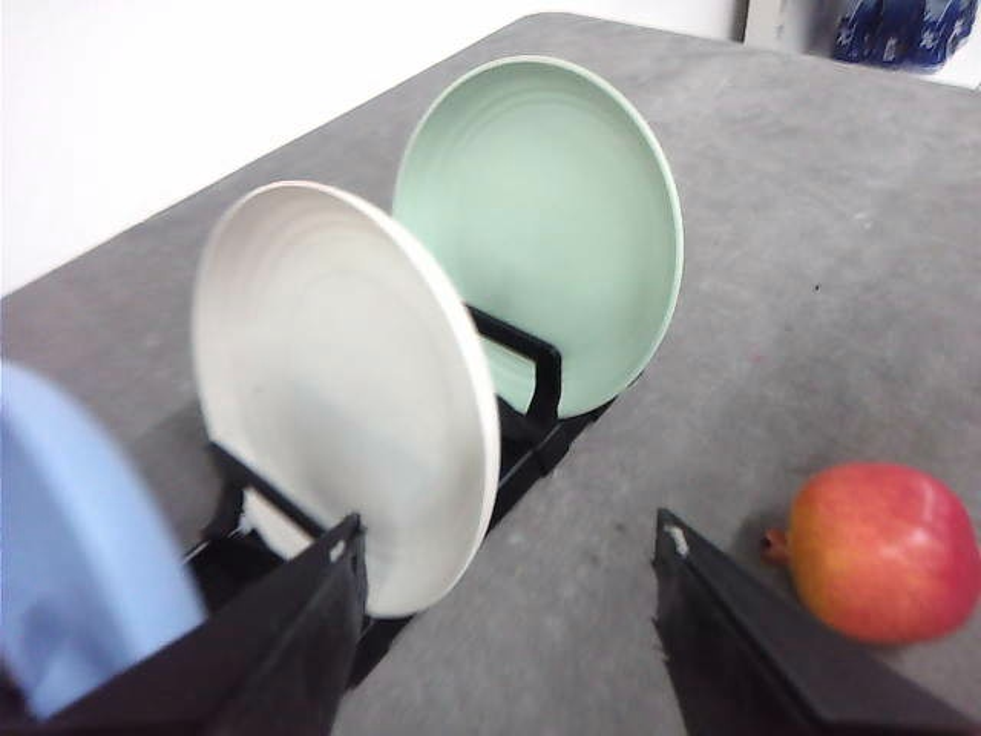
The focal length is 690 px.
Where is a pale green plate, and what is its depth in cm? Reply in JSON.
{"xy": [537, 187], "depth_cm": 41.7}
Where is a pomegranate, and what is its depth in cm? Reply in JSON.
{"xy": [880, 552], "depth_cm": 29.6}
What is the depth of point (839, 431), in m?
0.42
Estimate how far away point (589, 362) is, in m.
0.41
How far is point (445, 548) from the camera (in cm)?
31.8
